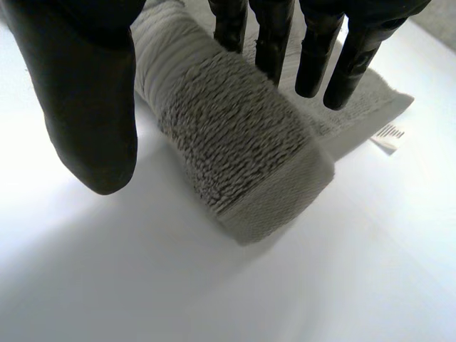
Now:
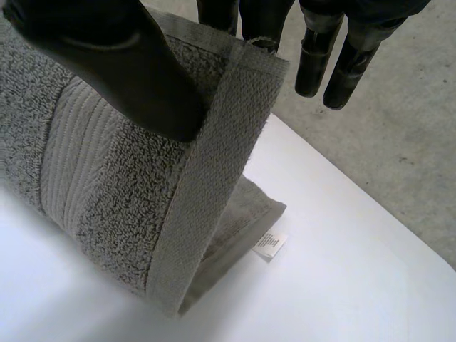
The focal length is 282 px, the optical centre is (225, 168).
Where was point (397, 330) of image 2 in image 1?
out of view
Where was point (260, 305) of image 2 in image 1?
[397, 202]
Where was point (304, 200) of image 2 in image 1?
[422, 90]
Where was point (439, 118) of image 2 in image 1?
out of view
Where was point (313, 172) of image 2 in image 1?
[426, 57]
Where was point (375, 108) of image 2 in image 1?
out of view
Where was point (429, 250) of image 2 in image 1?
out of view
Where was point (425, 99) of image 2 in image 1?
out of view
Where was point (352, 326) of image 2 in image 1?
out of view
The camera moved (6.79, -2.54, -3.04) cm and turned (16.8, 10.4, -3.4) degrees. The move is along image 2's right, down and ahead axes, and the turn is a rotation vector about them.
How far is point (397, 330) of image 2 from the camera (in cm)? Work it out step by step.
In image 1: out of view, so can't triangulate
Depth ≈ 34.0 cm
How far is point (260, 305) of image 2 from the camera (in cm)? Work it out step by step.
In image 1: (397, 202)
Lens distortion: small
Without the rotation = (397, 202) rotated by (-16.8, -10.4, 3.4) degrees = (339, 293)
Shift in x = 339 - 260 = 79 px
Pixels from centre = 339 - 225 = 114 px
Depth = (focal length * move right - pixels from centre * move ahead) / shift = (282 * 6.79 - 114 * (-3.04)) / 79 = (1914.78 - (-346.56)) / 79 = 2261.34 / 79 = 28.6 cm
